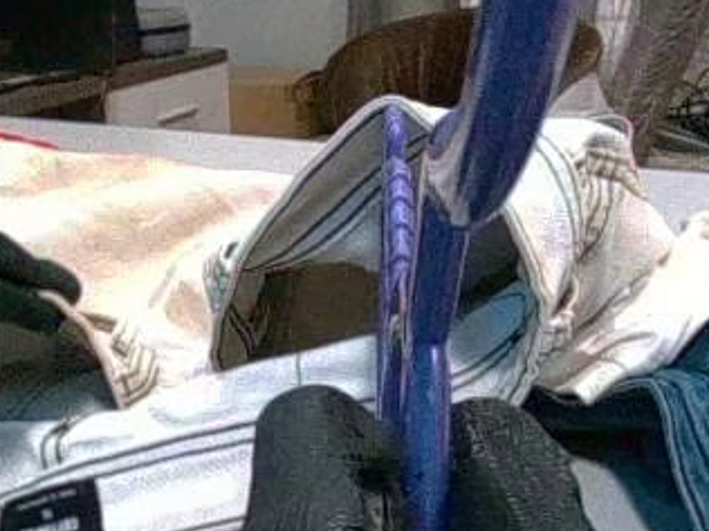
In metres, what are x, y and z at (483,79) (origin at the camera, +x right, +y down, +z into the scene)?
(0.009, -0.012, 0.063)

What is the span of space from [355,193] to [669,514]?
162 mm

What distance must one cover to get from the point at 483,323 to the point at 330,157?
0.251 ft

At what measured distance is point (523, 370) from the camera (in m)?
0.27

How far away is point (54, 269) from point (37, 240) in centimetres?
11.6

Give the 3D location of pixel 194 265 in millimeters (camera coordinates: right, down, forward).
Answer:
(-68, 0, 383)

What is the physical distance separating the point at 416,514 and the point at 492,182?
0.03 metres

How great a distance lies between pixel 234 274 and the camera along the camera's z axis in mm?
313

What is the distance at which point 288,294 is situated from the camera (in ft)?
1.10

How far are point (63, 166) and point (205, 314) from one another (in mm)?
192

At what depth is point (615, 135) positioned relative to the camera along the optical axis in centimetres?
30.4

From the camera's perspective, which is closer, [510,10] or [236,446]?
[510,10]

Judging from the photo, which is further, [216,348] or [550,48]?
[216,348]

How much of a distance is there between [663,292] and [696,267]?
1.20 inches

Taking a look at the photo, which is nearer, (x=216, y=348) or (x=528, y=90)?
(x=528, y=90)

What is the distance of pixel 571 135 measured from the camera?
0.30m

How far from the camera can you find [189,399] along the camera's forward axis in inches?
11.94

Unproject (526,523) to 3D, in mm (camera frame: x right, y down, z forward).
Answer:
(13, 20, 70)

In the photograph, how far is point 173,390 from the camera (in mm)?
310

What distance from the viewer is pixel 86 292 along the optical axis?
1.335ft

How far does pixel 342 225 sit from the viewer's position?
294mm
